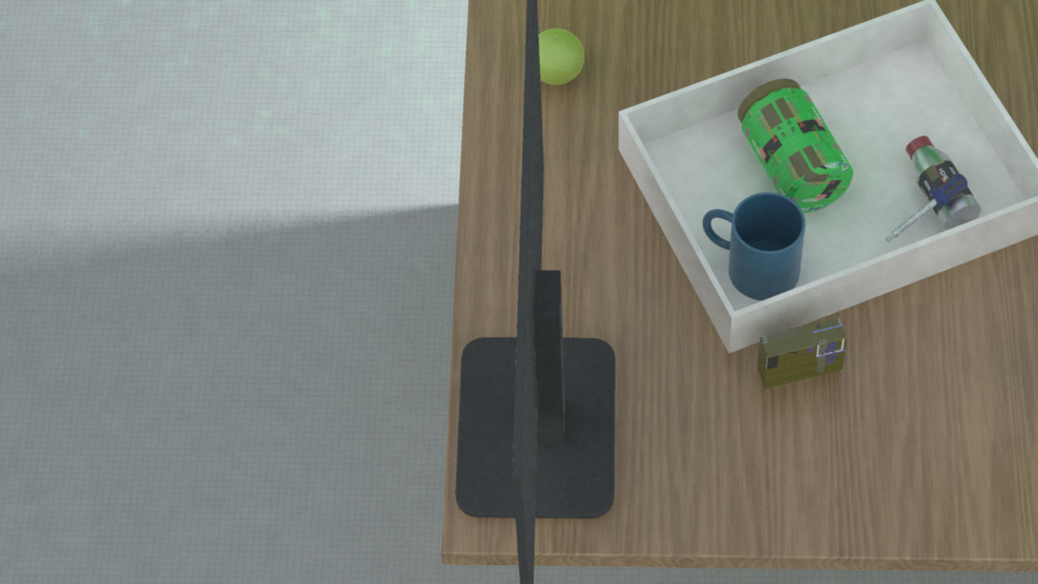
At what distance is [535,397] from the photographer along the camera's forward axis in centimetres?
266.4

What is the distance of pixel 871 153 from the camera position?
2994mm

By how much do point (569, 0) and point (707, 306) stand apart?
18.44 inches

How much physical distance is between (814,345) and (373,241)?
1165mm

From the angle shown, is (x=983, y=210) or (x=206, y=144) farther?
(x=206, y=144)

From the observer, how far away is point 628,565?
2.759 meters

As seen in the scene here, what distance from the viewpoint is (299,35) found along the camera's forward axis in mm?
4019

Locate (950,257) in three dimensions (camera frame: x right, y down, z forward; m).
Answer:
(0.481, -0.038, 2.892)

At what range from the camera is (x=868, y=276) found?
9.351 feet

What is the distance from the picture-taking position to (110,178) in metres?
3.889

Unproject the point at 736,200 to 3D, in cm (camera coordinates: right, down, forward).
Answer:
(24.9, -10.5, 296.6)

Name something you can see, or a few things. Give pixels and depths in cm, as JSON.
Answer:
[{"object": "mug", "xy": [762, 244], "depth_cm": 292.9}, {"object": "jar", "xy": [795, 144], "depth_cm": 290.2}]

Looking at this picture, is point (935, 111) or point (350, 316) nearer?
point (935, 111)

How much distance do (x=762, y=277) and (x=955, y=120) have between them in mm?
342

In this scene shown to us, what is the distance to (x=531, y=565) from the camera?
256.1cm

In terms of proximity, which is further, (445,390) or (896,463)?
(445,390)

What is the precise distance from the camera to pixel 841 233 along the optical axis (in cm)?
293.9

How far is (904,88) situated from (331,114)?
1.160m
